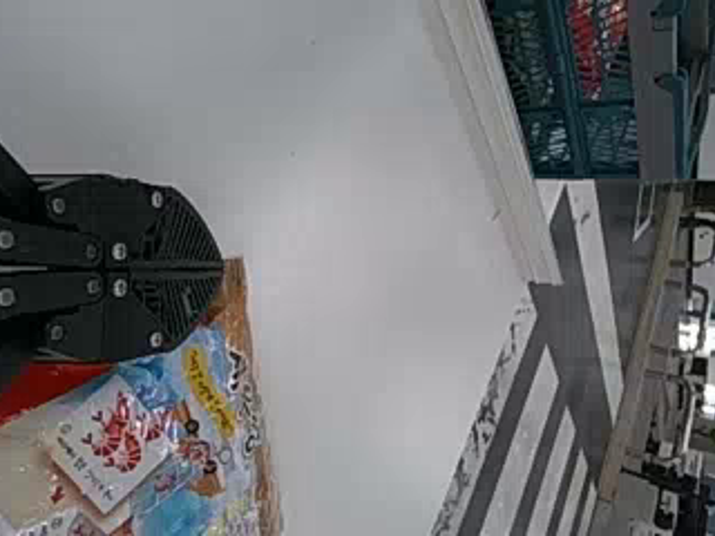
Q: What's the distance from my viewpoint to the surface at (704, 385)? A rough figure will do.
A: 11345 millimetres
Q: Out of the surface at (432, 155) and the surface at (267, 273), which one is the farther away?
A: The surface at (432, 155)
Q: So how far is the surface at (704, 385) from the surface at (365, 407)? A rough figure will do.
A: 14029 millimetres
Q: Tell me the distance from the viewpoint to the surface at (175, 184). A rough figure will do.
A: 225 millimetres
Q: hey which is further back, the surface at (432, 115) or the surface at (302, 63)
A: The surface at (432, 115)
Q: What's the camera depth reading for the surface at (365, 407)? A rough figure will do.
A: 363 millimetres
